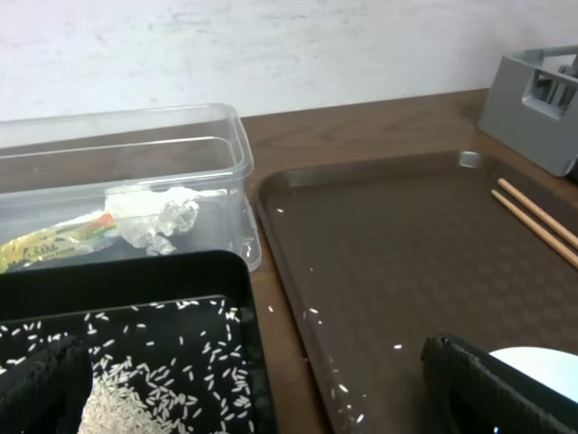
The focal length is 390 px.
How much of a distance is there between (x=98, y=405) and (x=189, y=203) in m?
0.145

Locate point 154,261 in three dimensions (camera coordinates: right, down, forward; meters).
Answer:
(-0.101, 0.033, 0.286)

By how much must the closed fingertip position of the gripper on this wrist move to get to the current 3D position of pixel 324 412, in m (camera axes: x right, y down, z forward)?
(0.031, 0.086, 0.146)

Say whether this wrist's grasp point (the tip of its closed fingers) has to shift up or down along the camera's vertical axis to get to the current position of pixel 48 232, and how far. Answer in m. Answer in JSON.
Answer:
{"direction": "up", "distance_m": 0.023}

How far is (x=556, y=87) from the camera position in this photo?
1.555 ft

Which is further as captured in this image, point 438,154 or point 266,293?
point 438,154

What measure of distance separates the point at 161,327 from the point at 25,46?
0.419m

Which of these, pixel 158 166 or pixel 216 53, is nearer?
pixel 158 166

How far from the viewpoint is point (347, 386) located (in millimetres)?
255

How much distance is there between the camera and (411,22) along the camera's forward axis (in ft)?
1.995

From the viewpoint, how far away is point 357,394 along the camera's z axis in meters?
0.250

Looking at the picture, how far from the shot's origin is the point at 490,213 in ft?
1.359

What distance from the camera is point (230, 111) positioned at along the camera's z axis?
1.180ft

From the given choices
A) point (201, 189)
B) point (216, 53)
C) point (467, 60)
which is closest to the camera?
point (201, 189)

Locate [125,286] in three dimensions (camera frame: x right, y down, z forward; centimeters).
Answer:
(-12.6, 5.3, 29.1)

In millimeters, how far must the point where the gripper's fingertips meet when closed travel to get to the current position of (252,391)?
171

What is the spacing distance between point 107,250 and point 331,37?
1.501 feet

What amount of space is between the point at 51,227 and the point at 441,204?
14.47 inches

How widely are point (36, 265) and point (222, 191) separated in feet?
0.511

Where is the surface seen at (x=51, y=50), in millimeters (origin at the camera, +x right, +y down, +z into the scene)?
(-304, -214, 472)

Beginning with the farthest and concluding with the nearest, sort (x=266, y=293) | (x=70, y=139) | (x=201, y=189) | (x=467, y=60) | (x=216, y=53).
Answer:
1. (x=467, y=60)
2. (x=216, y=53)
3. (x=70, y=139)
4. (x=266, y=293)
5. (x=201, y=189)

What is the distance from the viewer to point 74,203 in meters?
0.258

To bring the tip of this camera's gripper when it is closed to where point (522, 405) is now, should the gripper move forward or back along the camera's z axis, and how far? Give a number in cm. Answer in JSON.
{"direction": "back", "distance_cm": 2.8}

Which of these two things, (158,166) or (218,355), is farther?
(158,166)

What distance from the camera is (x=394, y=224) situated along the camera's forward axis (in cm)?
39.5

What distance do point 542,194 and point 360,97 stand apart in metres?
0.320

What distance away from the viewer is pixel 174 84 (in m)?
0.546
